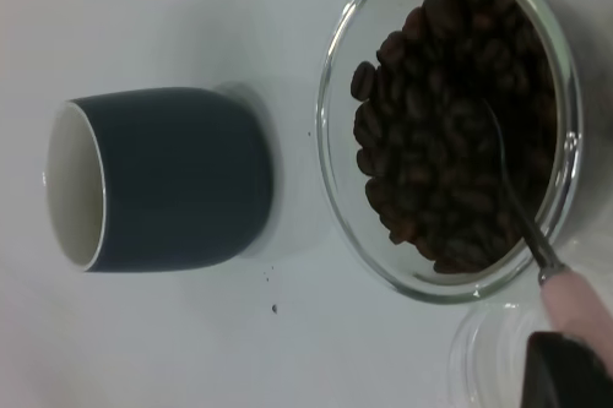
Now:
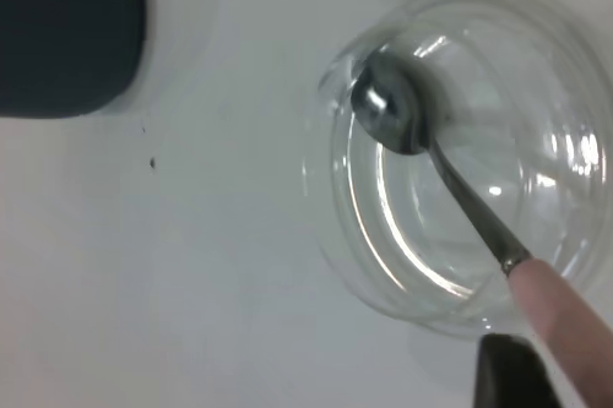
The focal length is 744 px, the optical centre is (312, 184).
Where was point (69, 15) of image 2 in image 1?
[218, 199]
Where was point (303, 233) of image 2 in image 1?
out of view
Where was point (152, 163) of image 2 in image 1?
[274, 308]
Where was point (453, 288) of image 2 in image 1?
out of view
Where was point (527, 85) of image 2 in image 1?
out of view
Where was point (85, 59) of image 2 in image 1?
[227, 230]
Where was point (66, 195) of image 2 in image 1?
[187, 308]
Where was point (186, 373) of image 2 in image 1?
out of view
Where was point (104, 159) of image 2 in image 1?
[228, 291]
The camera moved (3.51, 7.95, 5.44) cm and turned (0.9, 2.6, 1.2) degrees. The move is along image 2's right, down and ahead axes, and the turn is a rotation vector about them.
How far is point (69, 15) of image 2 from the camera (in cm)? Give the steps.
In image 1: (218, 199)
Lens distortion: small
Without the rotation = (218, 199) rotated by (-0.9, -2.6, -1.2) degrees = (184, 213)
Shift in y = 213 - 15 = 198 px
Pixels from centre = 213 - 184 = 29 px
Depth = (focal length * move down - pixels from centre * move ahead) / shift = (744 * 7.95 - 29 * 5.44) / 198 = (5914.8 - 157.76) / 198 = 5757.04 / 198 = 29.1 cm
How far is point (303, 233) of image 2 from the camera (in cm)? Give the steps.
In image 1: out of view, so can't triangulate
Depth ≈ 25.3 cm
